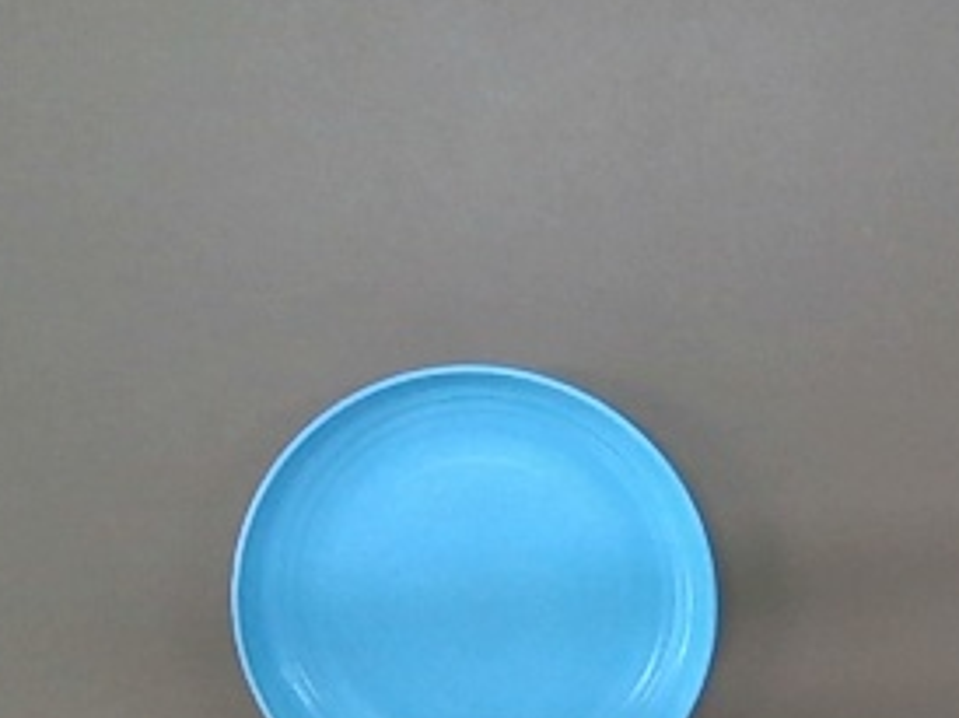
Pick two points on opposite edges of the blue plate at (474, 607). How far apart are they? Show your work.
Physical size: about 19.7 cm
Opposite edges: (236, 600), (715, 600)
Apparent size = 715 - 236 = 479 px
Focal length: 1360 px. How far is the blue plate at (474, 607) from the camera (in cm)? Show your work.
Distance = focal length * physical size / apparent size = 1360 * 19.7 / 479 = 55.9 cm
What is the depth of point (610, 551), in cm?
57.2
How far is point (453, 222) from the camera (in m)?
0.555
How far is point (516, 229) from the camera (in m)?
0.556
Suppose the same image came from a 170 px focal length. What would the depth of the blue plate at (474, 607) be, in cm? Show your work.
Distance = focal length * physical size / apparent size = 170 * 19.7 / 479 = 7.0 cm
